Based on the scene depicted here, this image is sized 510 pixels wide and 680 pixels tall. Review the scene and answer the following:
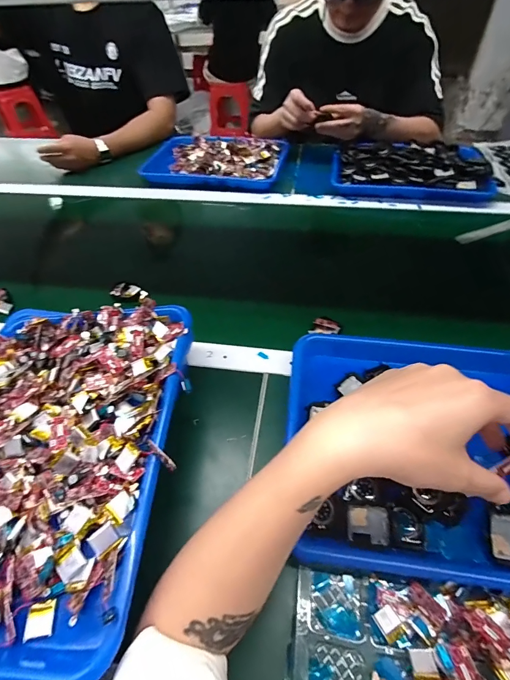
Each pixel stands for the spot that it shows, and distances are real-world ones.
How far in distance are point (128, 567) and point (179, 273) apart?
55.21 inches

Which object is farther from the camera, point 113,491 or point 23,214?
point 23,214

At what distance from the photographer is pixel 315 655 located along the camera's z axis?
0.968 feet

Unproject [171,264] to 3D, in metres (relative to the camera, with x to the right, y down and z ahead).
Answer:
(-0.365, -0.331, 1.539)

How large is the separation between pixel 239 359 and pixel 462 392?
30.9cm

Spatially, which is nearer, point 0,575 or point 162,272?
point 0,575

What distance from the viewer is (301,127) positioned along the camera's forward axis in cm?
84.1

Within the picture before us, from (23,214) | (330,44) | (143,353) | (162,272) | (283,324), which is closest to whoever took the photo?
(143,353)

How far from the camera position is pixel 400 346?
17.22 inches

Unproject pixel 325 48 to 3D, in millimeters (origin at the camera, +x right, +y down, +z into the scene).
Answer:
(182, -755, 902)

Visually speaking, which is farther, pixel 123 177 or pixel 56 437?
pixel 123 177

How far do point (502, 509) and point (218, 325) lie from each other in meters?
0.408

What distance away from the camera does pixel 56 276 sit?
1.362 m

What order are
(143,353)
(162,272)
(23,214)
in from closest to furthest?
(143,353) → (23,214) → (162,272)

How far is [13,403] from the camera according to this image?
14.82 inches

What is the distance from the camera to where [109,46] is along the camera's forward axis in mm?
966

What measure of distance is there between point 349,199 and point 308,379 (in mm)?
496

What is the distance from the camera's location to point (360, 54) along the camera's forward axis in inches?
35.21

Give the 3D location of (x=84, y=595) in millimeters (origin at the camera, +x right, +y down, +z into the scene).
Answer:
(-125, 186, 264)

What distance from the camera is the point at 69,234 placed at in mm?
1321

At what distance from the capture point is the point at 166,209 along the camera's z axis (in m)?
1.425

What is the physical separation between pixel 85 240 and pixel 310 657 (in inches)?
56.33

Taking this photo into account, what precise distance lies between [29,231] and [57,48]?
1.829ft
